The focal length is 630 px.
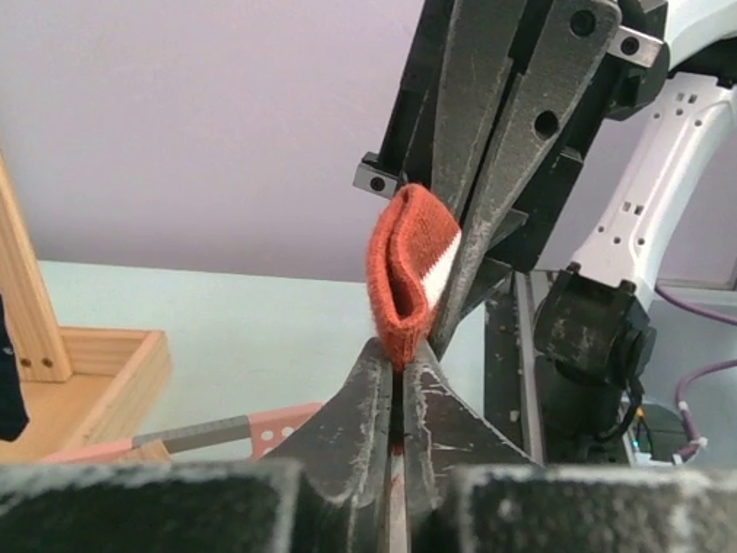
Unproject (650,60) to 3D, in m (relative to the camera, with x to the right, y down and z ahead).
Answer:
(0.094, -0.072, 0.203)

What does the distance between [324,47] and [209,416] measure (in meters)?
0.447

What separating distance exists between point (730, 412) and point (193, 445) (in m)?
0.488

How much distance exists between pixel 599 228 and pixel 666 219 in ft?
0.170

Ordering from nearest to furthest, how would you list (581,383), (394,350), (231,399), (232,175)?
(394,350)
(581,383)
(231,399)
(232,175)

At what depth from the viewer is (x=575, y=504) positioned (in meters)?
0.032

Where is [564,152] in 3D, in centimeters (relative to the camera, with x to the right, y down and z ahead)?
(6.9, -4.4, 21.8)

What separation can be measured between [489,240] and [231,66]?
2.245 ft

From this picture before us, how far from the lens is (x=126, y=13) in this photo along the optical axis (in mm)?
779

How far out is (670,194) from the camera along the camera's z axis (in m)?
0.481

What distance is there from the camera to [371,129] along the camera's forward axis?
0.791 metres

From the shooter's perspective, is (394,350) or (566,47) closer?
(394,350)

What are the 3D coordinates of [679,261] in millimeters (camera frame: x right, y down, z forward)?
(405, -19, 791)

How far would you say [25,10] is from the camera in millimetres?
797

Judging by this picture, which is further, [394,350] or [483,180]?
[483,180]

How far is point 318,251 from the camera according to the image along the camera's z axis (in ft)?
2.887

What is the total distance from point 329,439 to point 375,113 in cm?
73.0

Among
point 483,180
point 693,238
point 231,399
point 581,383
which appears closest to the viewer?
point 483,180

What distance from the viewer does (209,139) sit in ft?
2.736

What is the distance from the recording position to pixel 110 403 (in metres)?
0.533

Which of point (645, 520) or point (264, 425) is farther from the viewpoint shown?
point (264, 425)

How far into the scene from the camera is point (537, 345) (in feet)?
1.673

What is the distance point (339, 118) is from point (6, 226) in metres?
0.396
